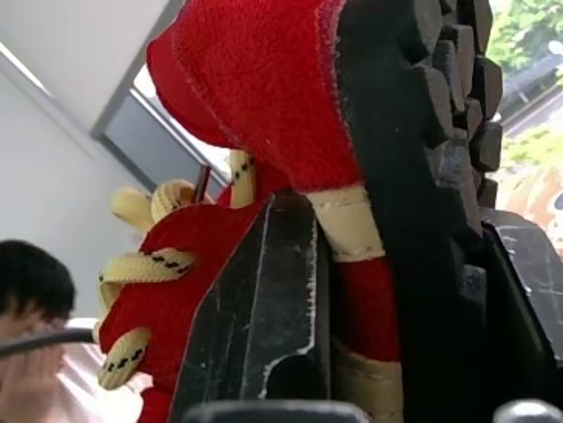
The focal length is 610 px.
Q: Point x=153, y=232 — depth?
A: The camera sees point x=153, y=232 at a depth of 0.118 m.
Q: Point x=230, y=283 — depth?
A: The camera sees point x=230, y=283 at a depth of 0.074 m.
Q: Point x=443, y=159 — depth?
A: The camera sees point x=443, y=159 at a depth of 0.072 m.
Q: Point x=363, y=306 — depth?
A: The camera sees point x=363, y=306 at a depth of 0.078 m.
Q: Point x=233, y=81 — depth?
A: The camera sees point x=233, y=81 at a depth of 0.085 m.
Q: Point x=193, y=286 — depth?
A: The camera sees point x=193, y=286 at a depth of 0.115 m.
